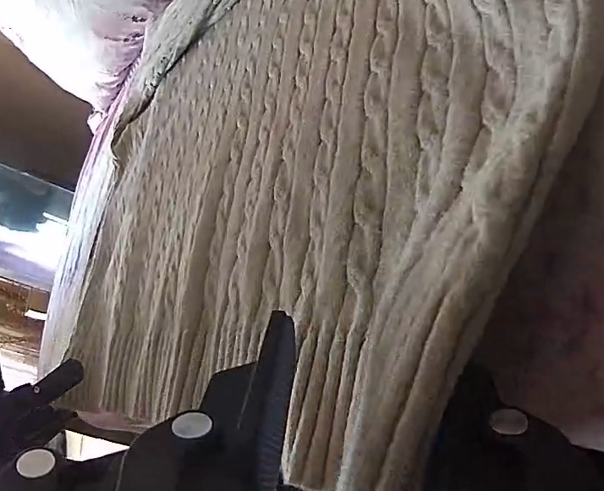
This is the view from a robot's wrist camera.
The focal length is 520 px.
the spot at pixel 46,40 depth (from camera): 63.4 centimetres
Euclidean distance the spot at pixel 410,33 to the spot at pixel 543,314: 10.7 centimetres
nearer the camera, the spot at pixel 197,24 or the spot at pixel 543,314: the spot at pixel 543,314
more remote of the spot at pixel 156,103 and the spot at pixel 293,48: the spot at pixel 156,103
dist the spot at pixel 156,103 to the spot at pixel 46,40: 34.8 centimetres
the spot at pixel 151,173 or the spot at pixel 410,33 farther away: the spot at pixel 151,173
